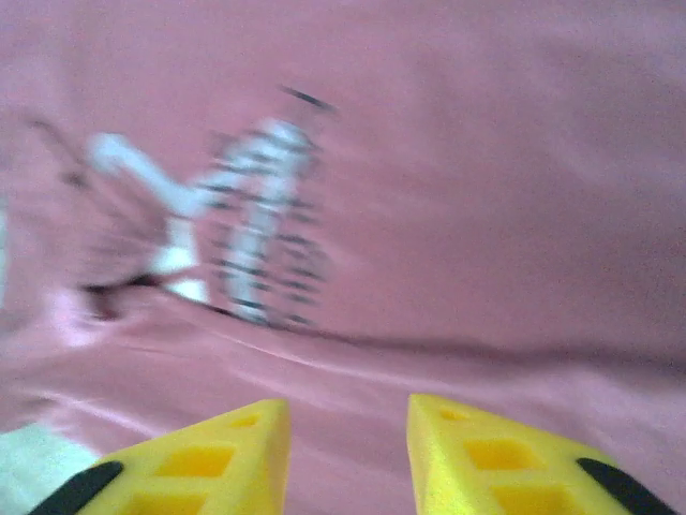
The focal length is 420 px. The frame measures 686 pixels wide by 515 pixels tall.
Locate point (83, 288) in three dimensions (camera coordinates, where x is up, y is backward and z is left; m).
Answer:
(-0.018, -0.254, 0.160)

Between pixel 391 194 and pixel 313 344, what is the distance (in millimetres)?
71

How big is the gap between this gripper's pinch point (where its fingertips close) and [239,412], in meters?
0.025

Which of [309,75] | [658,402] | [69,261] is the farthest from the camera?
[69,261]

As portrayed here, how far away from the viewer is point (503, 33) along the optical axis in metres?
0.131

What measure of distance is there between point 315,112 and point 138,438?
201 millimetres

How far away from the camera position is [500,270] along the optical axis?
0.138 meters

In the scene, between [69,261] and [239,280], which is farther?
[69,261]

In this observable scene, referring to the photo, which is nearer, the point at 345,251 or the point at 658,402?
the point at 658,402

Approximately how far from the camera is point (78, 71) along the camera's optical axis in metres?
0.235

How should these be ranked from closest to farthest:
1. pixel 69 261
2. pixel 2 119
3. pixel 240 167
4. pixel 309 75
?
1. pixel 309 75
2. pixel 240 167
3. pixel 69 261
4. pixel 2 119

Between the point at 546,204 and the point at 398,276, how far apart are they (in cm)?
5.5

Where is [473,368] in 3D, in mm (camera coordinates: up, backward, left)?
(-39, -146, -45)

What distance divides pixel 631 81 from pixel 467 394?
0.109m

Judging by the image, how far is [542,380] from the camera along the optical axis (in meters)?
0.135

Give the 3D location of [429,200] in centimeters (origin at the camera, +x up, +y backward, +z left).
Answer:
(2.0, -14.7, -3.0)

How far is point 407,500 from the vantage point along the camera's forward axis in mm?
161

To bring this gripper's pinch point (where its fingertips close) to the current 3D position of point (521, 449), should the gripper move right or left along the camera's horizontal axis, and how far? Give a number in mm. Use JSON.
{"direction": "right", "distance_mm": 29}

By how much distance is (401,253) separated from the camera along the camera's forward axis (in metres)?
0.154

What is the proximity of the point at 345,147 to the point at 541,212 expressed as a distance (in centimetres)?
7.4

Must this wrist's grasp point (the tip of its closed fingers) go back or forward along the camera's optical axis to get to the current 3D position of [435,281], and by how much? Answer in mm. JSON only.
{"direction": "forward", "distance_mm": 56}

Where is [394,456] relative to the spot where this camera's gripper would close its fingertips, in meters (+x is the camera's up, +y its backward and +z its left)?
(-0.042, -0.069, -0.019)

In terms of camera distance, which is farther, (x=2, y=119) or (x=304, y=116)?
(x=2, y=119)

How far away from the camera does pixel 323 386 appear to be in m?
0.177

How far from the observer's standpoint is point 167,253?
21.4 centimetres

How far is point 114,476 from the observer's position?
6.1cm

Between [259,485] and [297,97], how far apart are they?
143 millimetres
